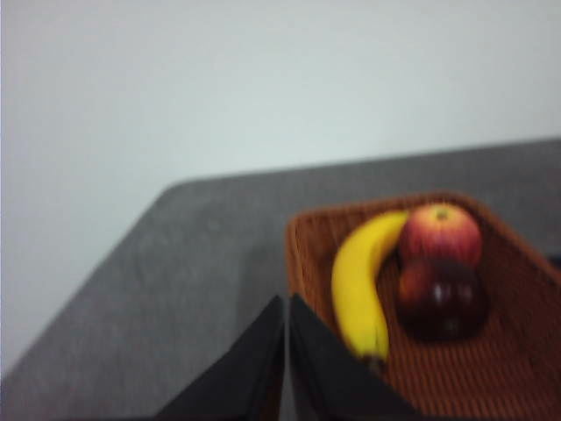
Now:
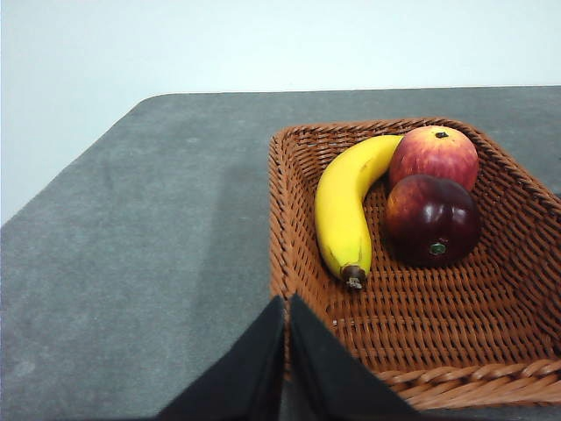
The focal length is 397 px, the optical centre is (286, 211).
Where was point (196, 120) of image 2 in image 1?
[216, 204]
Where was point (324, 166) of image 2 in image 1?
[337, 248]
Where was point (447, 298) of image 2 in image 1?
[466, 374]
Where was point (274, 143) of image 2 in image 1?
[289, 231]
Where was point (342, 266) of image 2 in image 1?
[361, 355]
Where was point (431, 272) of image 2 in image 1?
[449, 347]
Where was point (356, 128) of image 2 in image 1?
[363, 209]
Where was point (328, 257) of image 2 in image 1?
[347, 344]
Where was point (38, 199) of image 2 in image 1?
[76, 298]
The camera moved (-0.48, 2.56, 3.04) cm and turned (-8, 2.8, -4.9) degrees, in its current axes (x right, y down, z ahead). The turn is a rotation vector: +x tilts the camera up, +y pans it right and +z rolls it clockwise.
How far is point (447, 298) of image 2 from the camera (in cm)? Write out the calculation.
In image 1: (466, 374)
Lens distortion: small
Without the rotation = (466, 374) rotated by (8, -2.8, 4.9) degrees = (424, 323)
Parallax in y = 323 - 298 = 25 px
Pixels from centre = 323 - 211 = 112 px
Depth = (focal length * move down - pixels from centre * move ahead) / parallax = (397 * 2.56 - 112 * 3.04) / 25 = (1016.32 - 340.48) / 25 = 675.84 / 25 = 27.0 cm
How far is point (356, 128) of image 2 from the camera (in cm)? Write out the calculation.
In image 1: (363, 209)
Lens distortion: small
Without the rotation = (363, 209) rotated by (8, -2.8, 4.9) degrees = (346, 159)
Parallax in y = 159 - 128 = 31 px
Pixels from centre = 159 - 211 = -52 px
Depth = (focal length * move down - pixels from centre * move ahead) / parallax = (397 * 2.56 - (-52) * 3.04) / 31 = (1016.32 - (-158.08)) / 31 = 1174.4 / 31 = 37.9 cm
